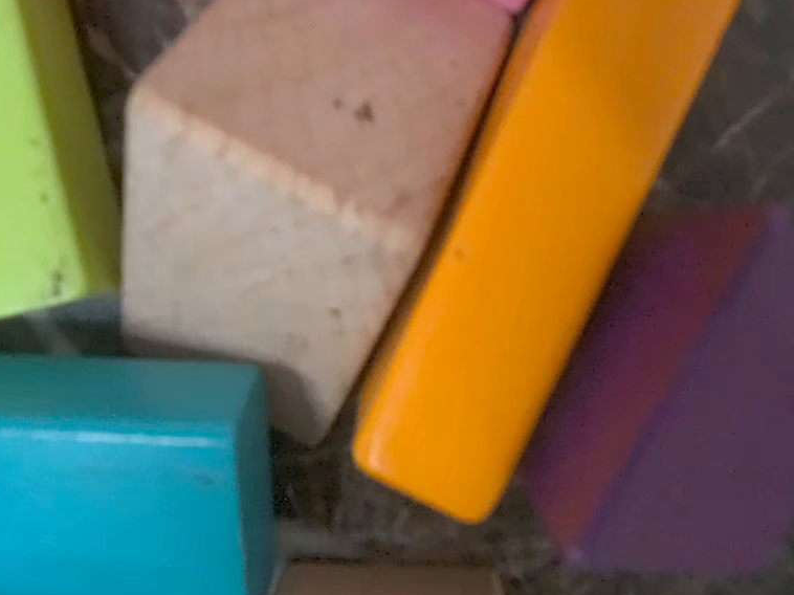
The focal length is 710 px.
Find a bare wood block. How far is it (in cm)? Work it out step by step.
Pixel: (304, 116)
Edges: (137, 82), (428, 237)
Size in pixels = √((428 - 137)² + (237 - 82)²) = 330 px
Physical size ≈ 2.9 cm
Distance = focal length · physical size / size in pixels = 710 · 2.9 / 330 = 6.2 cm
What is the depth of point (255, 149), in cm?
6.3
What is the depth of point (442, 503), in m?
0.066
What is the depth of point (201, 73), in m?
0.066
